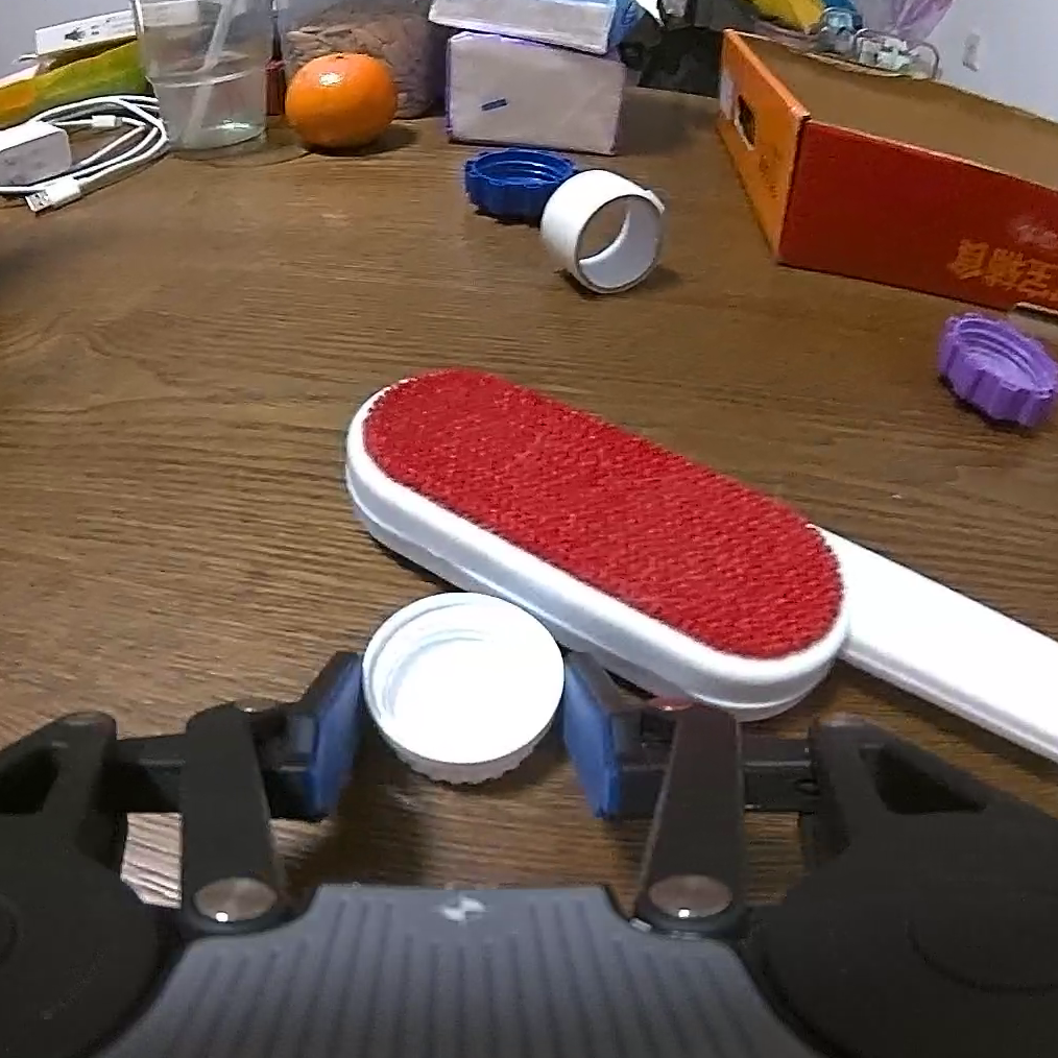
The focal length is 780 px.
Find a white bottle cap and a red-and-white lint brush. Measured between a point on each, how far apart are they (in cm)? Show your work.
White bottle cap: pixel (463, 687), depth ≈ 15.6 cm
Red-and-white lint brush: pixel (604, 531), depth ≈ 17.1 cm
Offset across the image ≈ 4.4 cm
Depth offset = 17.1 - 15.6 = 1.5 cm
Straight-line distance = sqrt(offset across the image^2 + depth offset^2) = sqrt(4.4^2 + 1.5^2) = 4.6 cm
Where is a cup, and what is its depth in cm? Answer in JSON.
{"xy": [203, 65], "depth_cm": 38.2}
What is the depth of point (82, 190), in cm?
39.2
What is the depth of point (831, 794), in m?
0.078
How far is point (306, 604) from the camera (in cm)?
19.0
